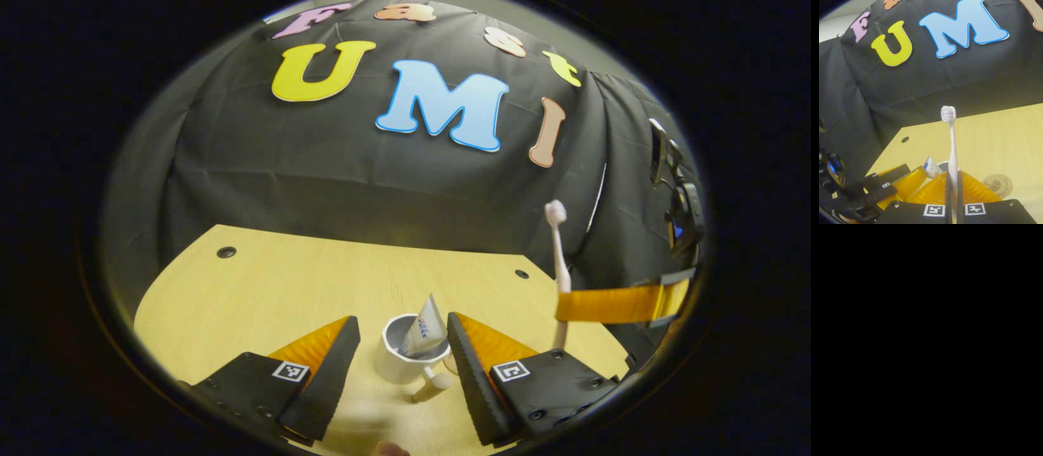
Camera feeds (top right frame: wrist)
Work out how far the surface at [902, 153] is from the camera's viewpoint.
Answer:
Roughly 23.3 inches
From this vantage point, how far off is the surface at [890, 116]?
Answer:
Roughly 38.4 inches
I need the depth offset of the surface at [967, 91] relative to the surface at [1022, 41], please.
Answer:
Roughly 10.7 inches
